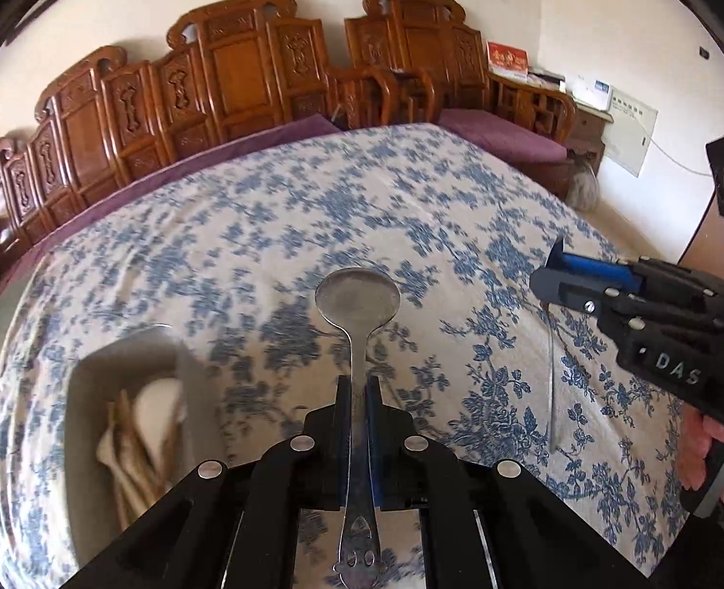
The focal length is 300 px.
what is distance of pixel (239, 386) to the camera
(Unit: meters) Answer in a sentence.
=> The camera sees pixel (239, 386) at a depth of 0.202 meters.
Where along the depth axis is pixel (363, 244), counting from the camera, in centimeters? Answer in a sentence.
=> The depth of pixel (363, 244) is 30.4 centimeters.
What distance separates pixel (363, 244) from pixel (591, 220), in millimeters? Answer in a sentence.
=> Pixel (591, 220) lies at a distance from pixel (363, 244) of about 1615 millimeters.
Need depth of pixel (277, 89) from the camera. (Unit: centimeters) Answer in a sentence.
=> In camera coordinates, pixel (277, 89) has a depth of 93.5 centimeters.
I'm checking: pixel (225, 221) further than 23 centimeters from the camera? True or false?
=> true
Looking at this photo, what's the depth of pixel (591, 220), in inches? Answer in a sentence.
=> The camera sees pixel (591, 220) at a depth of 49.0 inches.
